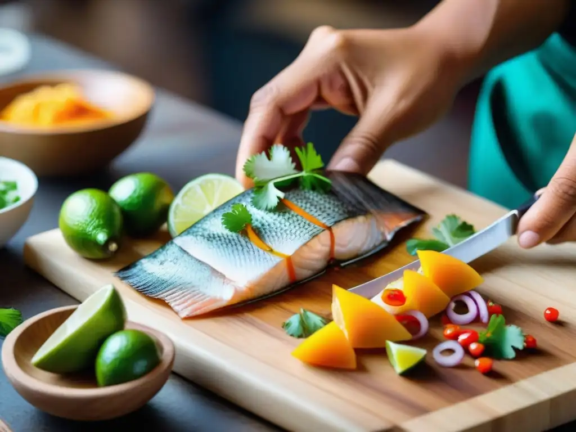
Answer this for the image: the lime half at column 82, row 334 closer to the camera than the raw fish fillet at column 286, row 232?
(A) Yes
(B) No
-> (A) Yes
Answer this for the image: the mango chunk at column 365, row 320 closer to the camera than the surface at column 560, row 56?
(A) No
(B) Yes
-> (B) Yes
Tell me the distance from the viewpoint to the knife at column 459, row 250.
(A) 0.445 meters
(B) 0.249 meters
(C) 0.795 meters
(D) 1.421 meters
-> (C) 0.795 meters
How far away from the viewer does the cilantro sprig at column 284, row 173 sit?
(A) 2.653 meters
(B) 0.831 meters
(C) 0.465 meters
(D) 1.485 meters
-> (B) 0.831 meters
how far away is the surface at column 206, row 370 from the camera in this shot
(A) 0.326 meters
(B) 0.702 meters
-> (B) 0.702 meters
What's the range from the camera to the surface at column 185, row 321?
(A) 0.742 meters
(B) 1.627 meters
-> (A) 0.742 meters
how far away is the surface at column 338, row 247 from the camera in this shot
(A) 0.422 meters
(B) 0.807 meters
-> (B) 0.807 meters
